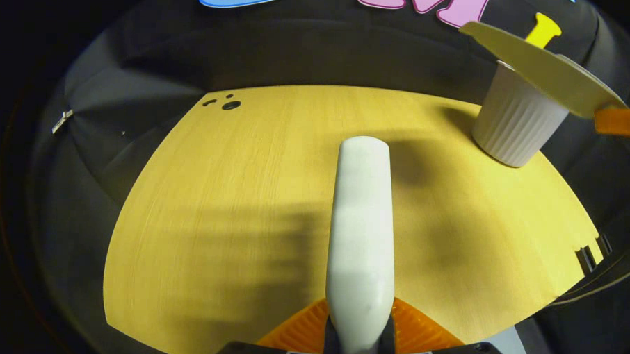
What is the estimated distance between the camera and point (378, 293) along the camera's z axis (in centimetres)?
9.2

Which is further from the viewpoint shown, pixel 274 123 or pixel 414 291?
pixel 274 123

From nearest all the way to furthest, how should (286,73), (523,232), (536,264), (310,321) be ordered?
(310,321), (536,264), (523,232), (286,73)

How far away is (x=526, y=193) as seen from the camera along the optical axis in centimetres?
32.4

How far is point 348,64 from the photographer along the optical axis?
1.901 feet

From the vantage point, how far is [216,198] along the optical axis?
34.0 centimetres

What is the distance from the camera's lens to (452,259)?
0.243 meters

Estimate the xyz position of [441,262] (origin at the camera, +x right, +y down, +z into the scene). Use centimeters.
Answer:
(16.6, 12.9, 24.2)

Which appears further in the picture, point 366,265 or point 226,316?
point 226,316

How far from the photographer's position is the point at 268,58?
551 millimetres

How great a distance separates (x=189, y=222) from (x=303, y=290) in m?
0.212

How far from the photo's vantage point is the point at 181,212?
1.055 feet

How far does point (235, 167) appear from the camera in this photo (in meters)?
0.393

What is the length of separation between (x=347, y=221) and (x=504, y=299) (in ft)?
0.977

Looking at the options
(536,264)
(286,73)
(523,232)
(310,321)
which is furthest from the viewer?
(286,73)

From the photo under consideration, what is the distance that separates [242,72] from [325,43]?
0.862 feet

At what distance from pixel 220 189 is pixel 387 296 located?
330 millimetres

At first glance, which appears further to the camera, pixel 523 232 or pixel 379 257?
pixel 523 232

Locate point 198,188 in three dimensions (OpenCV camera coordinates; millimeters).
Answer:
(-209, 18, 359)

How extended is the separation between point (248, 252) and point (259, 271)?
3.4cm

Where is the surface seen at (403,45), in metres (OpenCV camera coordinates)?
(0.221, -0.432, 0.489)

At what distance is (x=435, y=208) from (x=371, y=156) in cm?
23.6

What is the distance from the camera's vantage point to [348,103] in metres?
0.575
